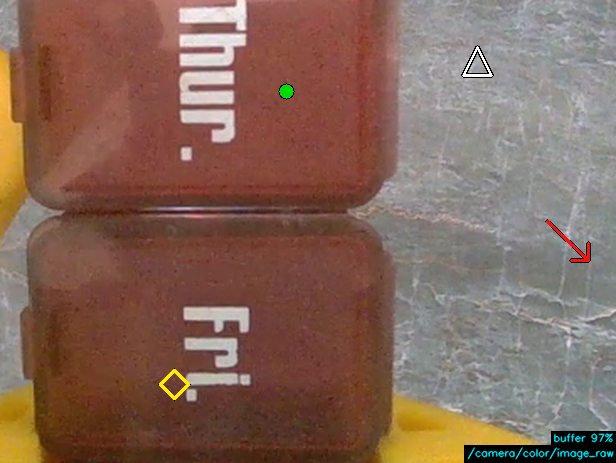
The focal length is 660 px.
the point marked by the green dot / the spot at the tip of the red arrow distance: 0.143 metres
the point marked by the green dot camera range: 0.067 metres
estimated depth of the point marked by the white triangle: 0.196 metres
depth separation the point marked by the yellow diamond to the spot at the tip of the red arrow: 0.114 metres
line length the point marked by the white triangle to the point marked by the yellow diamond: 0.155 metres
